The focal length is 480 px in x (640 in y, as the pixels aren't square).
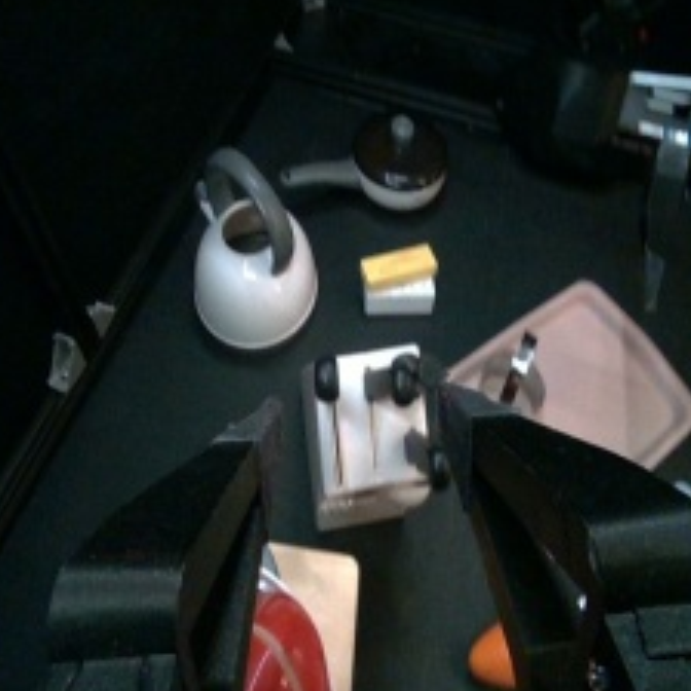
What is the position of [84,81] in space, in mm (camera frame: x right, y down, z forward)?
(-208, -158, 376)

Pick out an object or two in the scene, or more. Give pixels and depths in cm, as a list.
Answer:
- black pot (402, 149): 54.3 cm
- yellow wedge (408, 279): 47.8 cm
- apple (285, 655): 17.4 cm
- small white wheeled toy (371, 433): 30.1 cm
- white kettle (257, 273): 42.7 cm
- tan board (331, 581): 26.5 cm

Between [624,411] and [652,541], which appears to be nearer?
[652,541]

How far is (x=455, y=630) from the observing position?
1.176 ft

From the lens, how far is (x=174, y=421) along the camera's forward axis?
42.3 cm

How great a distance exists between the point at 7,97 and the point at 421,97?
48.3 centimetres

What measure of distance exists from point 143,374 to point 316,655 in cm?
32.2

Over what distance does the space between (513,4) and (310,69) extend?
321 millimetres

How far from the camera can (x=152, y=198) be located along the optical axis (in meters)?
0.493

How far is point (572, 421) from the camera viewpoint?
441mm

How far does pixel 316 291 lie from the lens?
0.481 metres

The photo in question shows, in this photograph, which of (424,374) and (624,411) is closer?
(424,374)

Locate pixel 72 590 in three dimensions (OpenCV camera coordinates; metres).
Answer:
(-0.041, 0.028, 0.071)

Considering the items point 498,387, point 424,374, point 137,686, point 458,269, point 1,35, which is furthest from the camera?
point 458,269

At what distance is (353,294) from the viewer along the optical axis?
0.496 meters

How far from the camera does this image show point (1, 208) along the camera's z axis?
32.8cm

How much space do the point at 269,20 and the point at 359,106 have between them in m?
0.160

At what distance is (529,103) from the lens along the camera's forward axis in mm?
604
